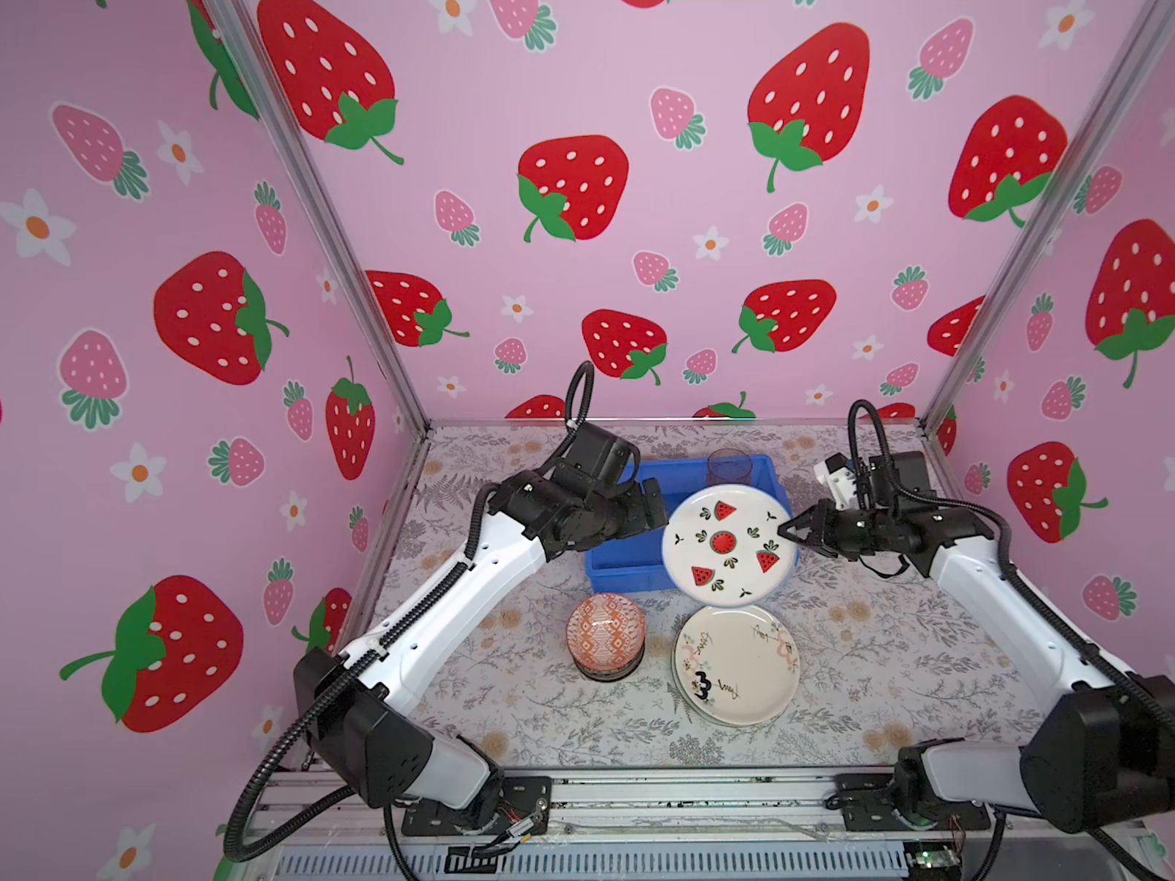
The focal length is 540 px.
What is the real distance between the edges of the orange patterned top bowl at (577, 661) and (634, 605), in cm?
11.8
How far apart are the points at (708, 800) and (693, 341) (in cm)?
82.4
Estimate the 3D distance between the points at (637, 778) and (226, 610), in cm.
60.7
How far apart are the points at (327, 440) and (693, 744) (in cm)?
78.7
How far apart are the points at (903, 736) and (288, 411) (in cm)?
107.0
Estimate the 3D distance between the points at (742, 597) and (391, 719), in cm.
49.9
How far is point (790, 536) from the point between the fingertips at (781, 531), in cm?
2.9
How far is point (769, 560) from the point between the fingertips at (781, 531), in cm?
5.1
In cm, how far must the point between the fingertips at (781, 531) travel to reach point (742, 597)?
12.2
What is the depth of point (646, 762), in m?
0.796
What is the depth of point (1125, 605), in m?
0.762
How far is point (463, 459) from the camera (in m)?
1.183
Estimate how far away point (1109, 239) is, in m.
0.782
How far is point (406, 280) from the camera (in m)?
1.002
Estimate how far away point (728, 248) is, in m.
0.966
